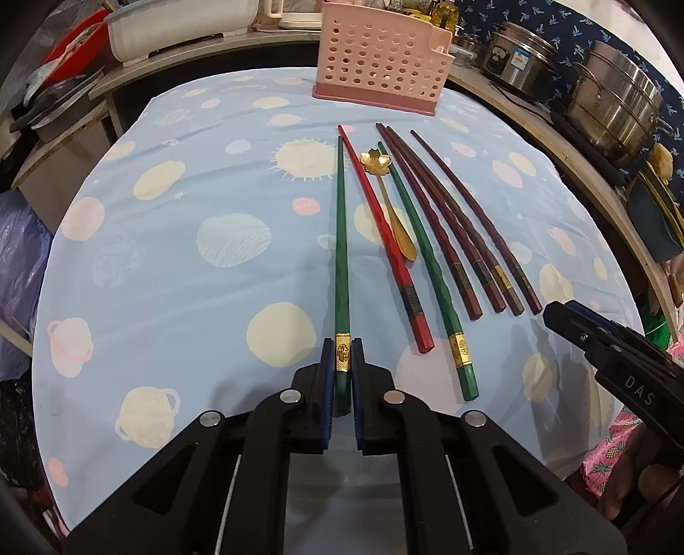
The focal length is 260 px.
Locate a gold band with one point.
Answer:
[460, 349]

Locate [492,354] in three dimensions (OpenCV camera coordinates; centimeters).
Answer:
(9.2, 4.8, 13.8)

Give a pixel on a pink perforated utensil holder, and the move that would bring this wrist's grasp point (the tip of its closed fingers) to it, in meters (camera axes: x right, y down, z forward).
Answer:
(380, 60), offset (0.049, -0.317, 0.123)

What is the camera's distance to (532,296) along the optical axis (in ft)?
0.53

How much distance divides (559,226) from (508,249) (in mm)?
140

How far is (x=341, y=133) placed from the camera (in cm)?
24.3

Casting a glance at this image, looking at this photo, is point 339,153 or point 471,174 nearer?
point 339,153

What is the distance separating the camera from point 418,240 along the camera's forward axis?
178mm

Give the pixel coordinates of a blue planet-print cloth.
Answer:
(193, 265)

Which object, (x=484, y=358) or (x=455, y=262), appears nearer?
(x=484, y=358)

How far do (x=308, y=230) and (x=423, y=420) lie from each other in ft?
0.45

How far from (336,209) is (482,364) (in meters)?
0.14

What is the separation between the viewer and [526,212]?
0.750 ft

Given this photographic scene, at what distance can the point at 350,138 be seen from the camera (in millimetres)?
242

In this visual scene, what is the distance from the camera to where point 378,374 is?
8.8 cm

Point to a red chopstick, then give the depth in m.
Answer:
(384, 239), 0.172 m

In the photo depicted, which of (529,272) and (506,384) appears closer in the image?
(506,384)

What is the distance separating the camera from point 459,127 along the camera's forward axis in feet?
1.04

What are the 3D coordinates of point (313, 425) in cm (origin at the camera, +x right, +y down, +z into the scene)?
(-0.8, 4.1, 6.4)

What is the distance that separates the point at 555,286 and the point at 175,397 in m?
0.29

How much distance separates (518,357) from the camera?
139mm
